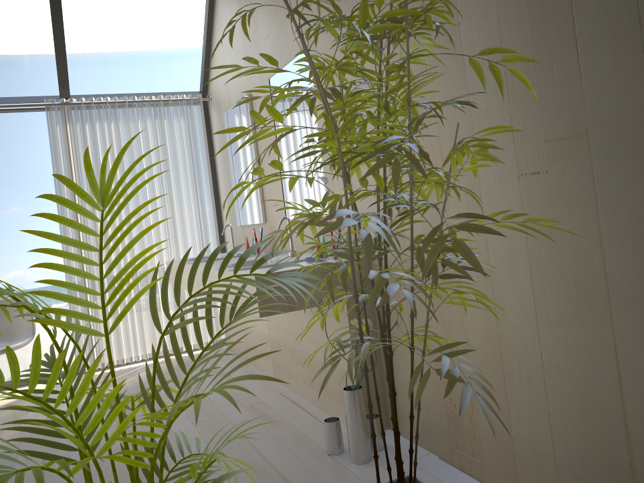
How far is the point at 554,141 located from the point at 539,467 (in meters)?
0.98

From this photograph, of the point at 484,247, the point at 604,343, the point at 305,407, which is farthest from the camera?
the point at 305,407

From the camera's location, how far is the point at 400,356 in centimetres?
252

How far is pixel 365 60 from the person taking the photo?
139 centimetres

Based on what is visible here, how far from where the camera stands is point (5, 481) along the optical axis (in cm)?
92

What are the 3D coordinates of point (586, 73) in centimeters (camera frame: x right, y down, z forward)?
(66, -42, 145)

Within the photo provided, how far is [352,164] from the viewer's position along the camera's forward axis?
1.67m

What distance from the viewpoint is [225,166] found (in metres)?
4.73

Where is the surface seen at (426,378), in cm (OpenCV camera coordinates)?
(23, 30, 133)

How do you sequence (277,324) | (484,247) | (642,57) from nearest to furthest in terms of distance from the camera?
(642,57) < (484,247) < (277,324)

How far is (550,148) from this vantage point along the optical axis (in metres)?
1.59

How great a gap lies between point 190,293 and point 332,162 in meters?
0.50

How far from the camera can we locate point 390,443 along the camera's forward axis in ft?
8.35

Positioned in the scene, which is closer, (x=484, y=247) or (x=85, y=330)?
(x=85, y=330)

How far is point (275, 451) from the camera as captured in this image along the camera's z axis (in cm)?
262

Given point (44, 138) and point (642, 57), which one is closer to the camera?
point (642, 57)

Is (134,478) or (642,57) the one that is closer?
(134,478)

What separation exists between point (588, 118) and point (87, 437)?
53.8 inches

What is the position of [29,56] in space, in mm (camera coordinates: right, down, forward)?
(-6866, -4332, 13669)

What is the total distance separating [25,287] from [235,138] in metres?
14.1

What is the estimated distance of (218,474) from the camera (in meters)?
2.45

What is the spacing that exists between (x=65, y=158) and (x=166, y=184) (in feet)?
2.56

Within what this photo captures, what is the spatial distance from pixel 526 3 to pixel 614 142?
0.48m
